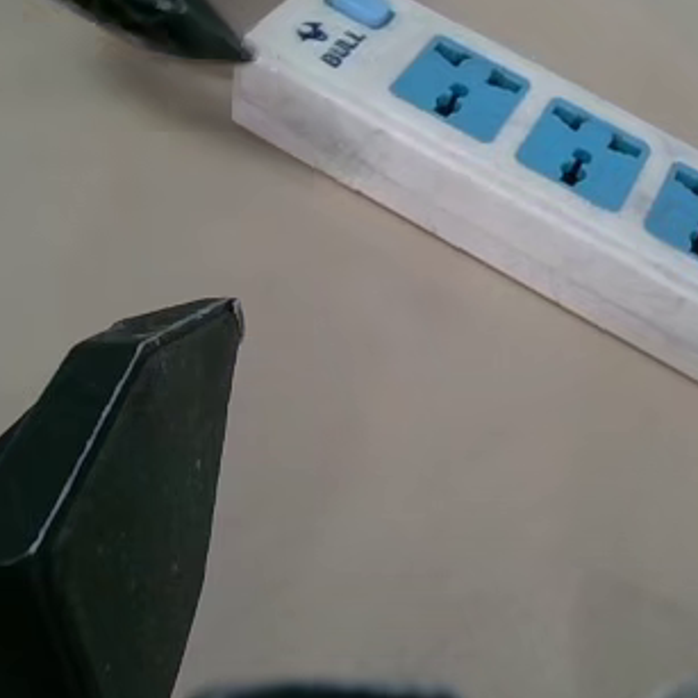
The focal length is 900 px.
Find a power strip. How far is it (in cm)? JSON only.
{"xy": [455, 133], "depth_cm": 25.1}
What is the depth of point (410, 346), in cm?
24.6
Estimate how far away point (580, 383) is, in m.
0.254
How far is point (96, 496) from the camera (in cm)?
6.4
